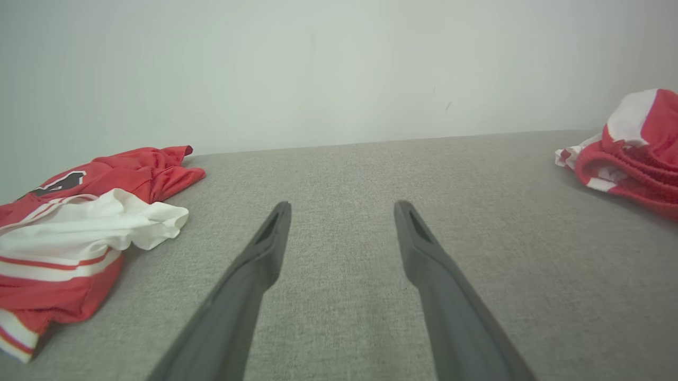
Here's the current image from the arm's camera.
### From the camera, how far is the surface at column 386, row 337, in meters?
Looks like 0.149 m.

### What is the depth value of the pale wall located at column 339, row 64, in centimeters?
47.1 cm or so.

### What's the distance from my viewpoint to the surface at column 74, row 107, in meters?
Approximately 0.477 m.

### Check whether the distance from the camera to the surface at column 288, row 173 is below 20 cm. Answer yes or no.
No.

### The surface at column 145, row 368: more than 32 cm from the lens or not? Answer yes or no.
No.

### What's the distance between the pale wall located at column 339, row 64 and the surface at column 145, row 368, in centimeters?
Straight line: 49.4 cm.

